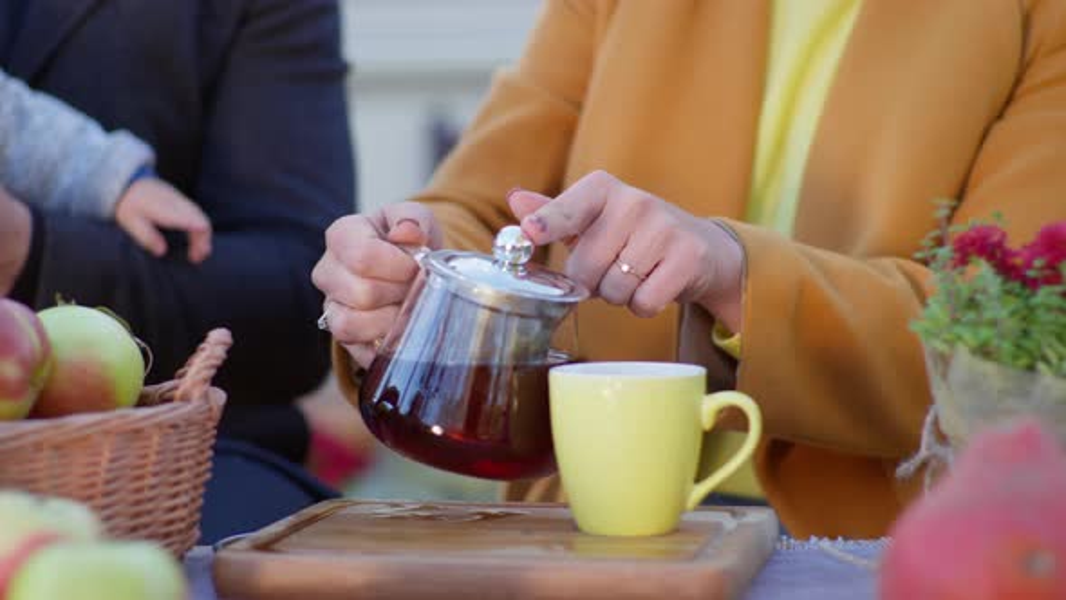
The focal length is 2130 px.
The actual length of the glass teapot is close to 15 centimetres.
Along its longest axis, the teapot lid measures 10 centimetres.
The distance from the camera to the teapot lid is 128 centimetres.
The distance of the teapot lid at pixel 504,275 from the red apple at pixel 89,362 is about 25 centimetres.
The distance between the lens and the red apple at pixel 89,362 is 123 centimetres.
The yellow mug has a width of 12 centimetres.
